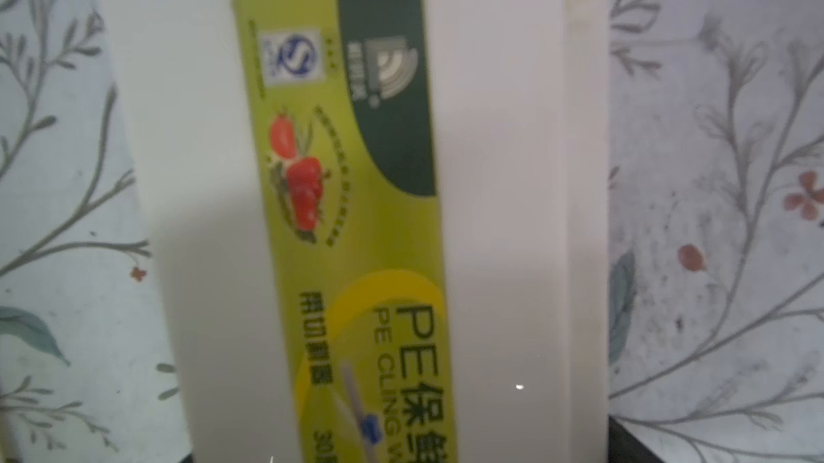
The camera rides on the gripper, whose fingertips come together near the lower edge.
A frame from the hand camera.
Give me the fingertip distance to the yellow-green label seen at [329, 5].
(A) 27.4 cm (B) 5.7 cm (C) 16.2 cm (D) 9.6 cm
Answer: (D)
